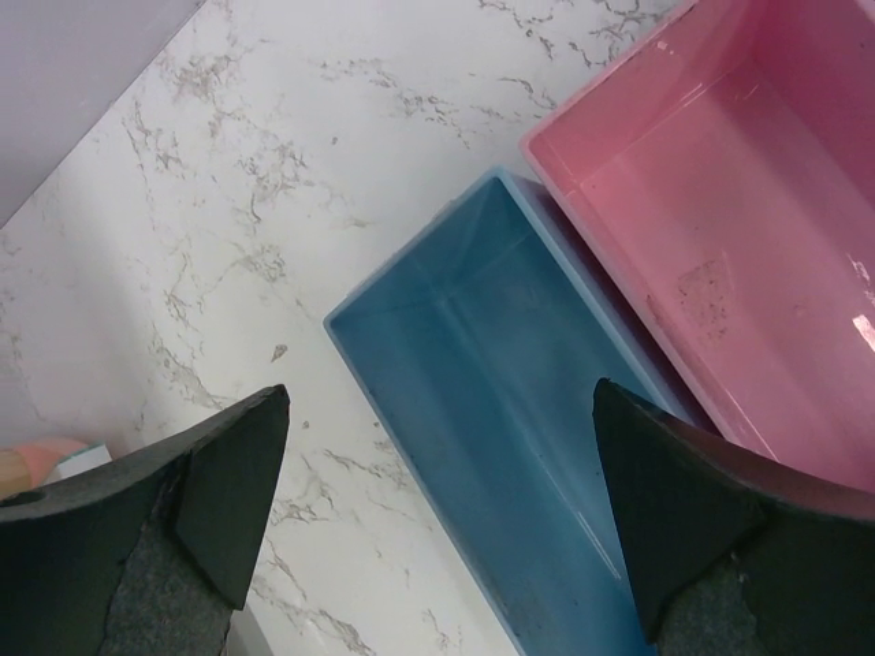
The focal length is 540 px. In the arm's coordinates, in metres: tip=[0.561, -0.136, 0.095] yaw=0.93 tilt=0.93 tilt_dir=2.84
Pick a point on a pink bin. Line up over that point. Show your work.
Pink bin: pixel (708, 164)
Spot straight below the gripper: (505, 375)
Gap right in the picture ≈ 0.070 m
Gap up in the picture ≈ 0.073 m
Picture right, in the arm's axes = (cos(yaw), sin(yaw)) = (cos(0.93), sin(0.93)) = (0.598, 0.802)
Picture up, in the arm's axes = (-sin(yaw), cos(yaw)) = (-0.802, 0.598)
Move = gap right × picture right + gap up × picture up = 0.070 × (0.598, 0.802) + 0.073 × (-0.802, 0.598) = (-0.017, 0.100) m
Goal = tip + move = (0.561, -0.136) + (-0.017, 0.100) = (0.544, -0.036) m
Length of the move = √((-0.017)² + 0.100²) = 0.101 m
Lined up before the move (within 0.02 m)? 0.101 ≥ 0.02, so no
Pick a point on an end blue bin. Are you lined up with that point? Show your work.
End blue bin: pixel (479, 342)
Spot straight below the gripper: (505, 375)
Gap right in the picture ≈ -0.010 m
Gap up in the picture ≈ 0.012 m
Picture right, in the arm's axes = (cos(yaw), sin(yaw)) = (cos(0.93), sin(0.93)) = (0.598, 0.802)
Picture up, in the arm's axes = (-sin(yaw), cos(yaw)) = (-0.802, 0.598)
Move = gap right × picture right + gap up × picture up = -0.010 × (0.598, 0.802) + 0.012 × (-0.802, 0.598) = (-0.016, -0.001) m
Goal = tip + move = (0.561, -0.136) + (-0.016, -0.001) = (0.545, -0.137) m
Length of the move = √((-0.016)² + (-0.001)²) = 0.016 m
Lined up (within 0.02 m)? 0.016 < 0.02, so yes
